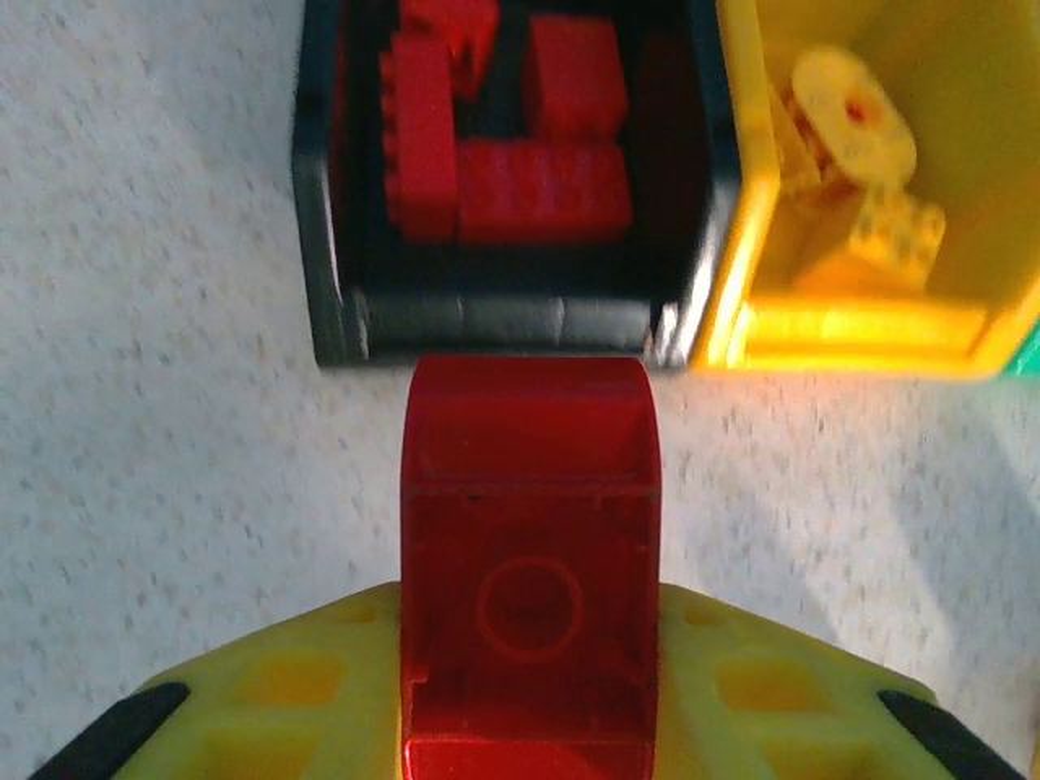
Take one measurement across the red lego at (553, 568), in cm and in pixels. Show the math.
True span ≈ 3.2 cm
Edge pixels: (402, 568), (657, 568)
Apparent span = 657 − 402 = 255 px
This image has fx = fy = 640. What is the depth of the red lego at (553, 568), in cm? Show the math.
Depth = focal length × true span / apparent span = 640 × 3.2 / 255 = 8.0 cm
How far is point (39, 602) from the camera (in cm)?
19.2
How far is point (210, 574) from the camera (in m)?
0.201
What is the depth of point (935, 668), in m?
0.231
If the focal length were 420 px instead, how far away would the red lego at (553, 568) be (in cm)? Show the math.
Depth = focal length × true span / apparent span = 420 × 3.2 / 255 = 5.3 cm
